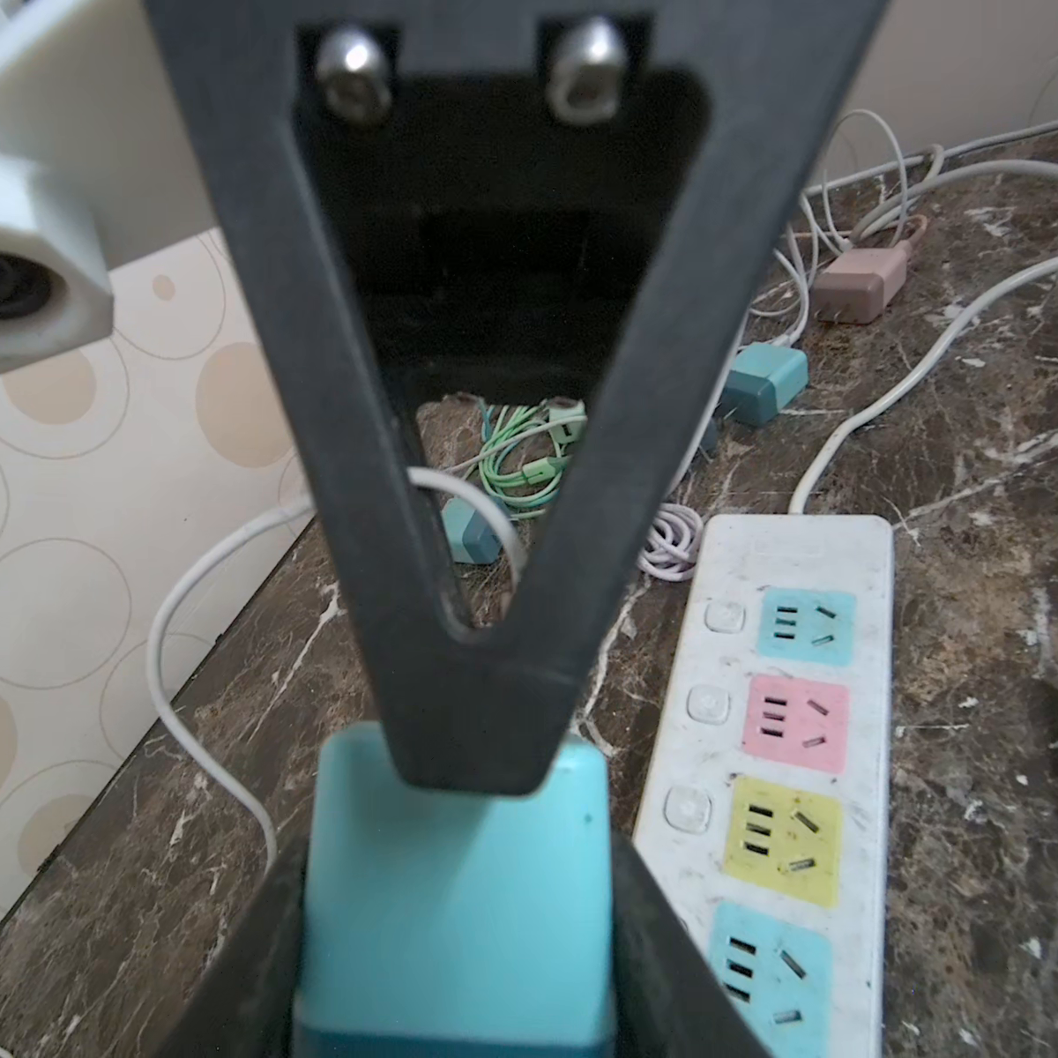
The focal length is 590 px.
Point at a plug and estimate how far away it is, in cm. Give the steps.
Position in the image: (453, 915)
Edges: (305, 890), (611, 890)
Apparent span = 611 - 305 = 306 px
Actual span: about 3.9 cm
Depth = focal length * actual span / apparent span = 590 * 3.9 / 306 = 7.5 cm
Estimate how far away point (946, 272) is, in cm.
39.0
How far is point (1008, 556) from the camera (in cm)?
26.0
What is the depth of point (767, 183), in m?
0.05
